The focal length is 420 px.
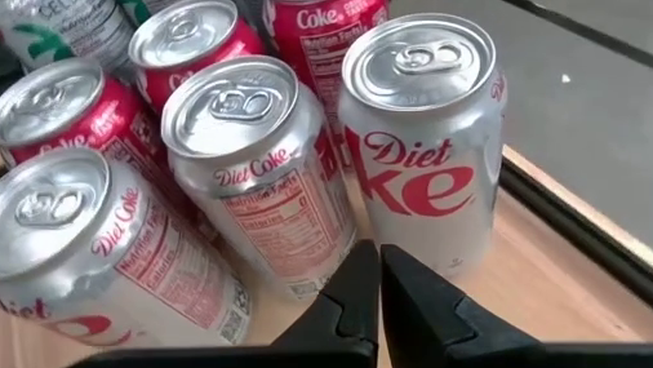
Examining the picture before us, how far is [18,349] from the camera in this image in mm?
441

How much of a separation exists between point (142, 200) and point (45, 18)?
11.0 cm

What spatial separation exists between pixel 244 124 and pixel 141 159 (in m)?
0.071

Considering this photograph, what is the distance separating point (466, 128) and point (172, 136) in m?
0.104

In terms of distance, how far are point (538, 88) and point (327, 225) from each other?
1.652m

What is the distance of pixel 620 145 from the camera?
1.345 m

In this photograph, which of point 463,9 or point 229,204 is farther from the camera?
point 463,9

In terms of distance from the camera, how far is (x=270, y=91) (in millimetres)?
158

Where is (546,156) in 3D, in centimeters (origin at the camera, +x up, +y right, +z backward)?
(9.3, 75.0, -138.8)

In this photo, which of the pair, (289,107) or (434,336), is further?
(289,107)

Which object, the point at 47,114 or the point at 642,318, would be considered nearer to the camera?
the point at 47,114

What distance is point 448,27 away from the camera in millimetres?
156

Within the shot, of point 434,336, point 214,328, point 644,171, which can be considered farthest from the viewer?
point 644,171

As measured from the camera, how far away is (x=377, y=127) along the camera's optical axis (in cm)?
14.4

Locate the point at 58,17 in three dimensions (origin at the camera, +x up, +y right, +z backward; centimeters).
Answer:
(7.7, -12.4, -19.9)

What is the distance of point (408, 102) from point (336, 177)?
0.055m

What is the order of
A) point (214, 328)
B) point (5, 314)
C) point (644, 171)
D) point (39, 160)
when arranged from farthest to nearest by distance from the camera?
point (644, 171) → point (5, 314) → point (214, 328) → point (39, 160)

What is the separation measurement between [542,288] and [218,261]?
10.92 inches

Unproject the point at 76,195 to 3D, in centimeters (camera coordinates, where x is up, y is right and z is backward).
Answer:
(-0.4, -8.6, -14.7)

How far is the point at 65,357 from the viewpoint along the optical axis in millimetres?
422

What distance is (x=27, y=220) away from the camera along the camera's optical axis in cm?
14.5

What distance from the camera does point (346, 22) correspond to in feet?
0.634

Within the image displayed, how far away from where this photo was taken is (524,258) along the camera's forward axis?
1.190 ft
